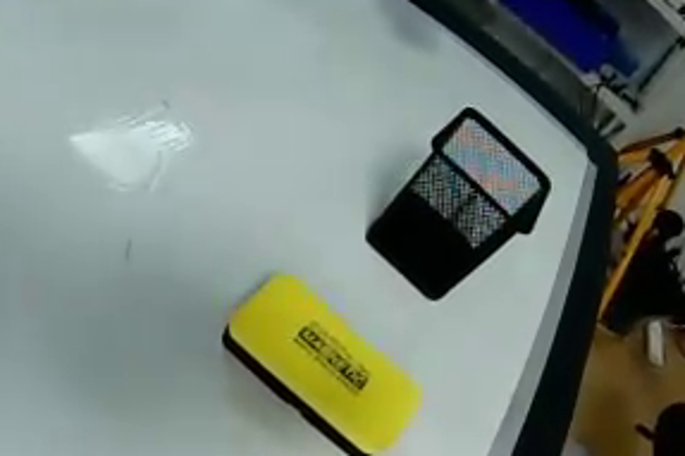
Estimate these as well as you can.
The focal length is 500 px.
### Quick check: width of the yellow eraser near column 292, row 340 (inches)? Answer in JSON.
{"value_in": 2.1}

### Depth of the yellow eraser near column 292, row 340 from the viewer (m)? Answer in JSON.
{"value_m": 0.266}

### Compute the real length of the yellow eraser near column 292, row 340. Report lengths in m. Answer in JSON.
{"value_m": 0.110}

